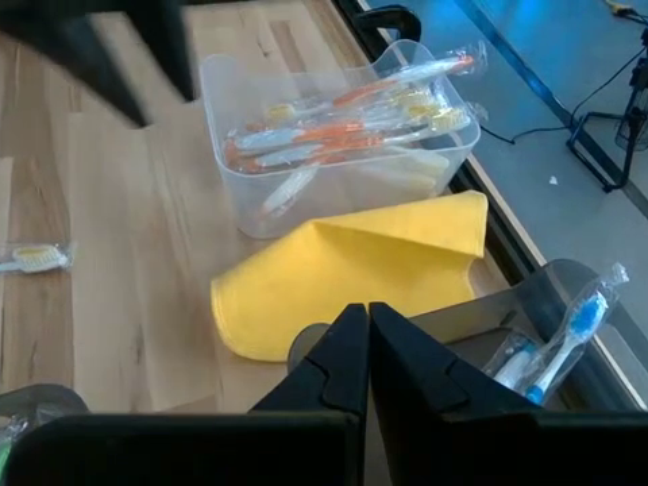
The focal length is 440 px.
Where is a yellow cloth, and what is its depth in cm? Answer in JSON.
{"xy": [393, 254], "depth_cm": 32.7}
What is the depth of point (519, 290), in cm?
29.3
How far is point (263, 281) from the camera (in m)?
0.293
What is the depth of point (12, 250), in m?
0.322
